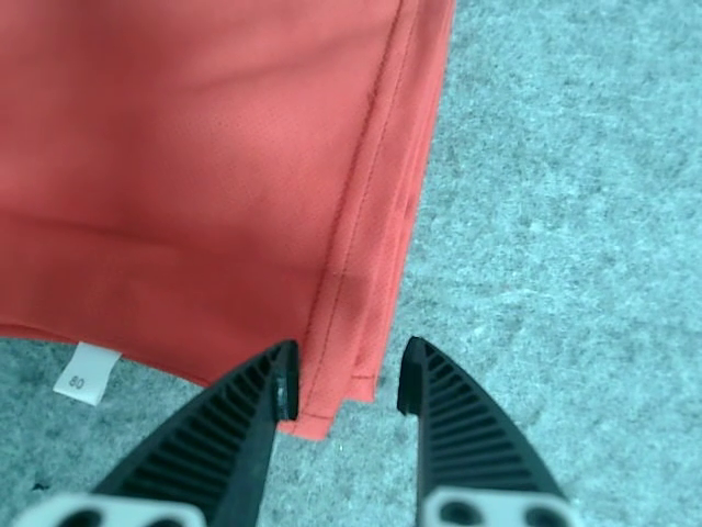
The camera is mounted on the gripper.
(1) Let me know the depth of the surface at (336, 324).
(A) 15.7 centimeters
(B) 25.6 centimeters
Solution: A
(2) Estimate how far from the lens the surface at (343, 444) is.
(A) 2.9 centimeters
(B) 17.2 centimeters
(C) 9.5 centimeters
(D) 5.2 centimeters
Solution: B
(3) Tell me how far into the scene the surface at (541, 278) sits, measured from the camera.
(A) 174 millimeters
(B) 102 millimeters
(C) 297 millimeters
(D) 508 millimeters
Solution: A
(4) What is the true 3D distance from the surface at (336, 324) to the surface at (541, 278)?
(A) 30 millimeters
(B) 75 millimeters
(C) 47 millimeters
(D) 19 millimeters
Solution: B
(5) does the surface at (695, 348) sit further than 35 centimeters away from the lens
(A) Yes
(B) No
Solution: B
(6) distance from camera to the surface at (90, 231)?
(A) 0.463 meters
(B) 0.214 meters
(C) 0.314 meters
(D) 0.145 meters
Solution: D
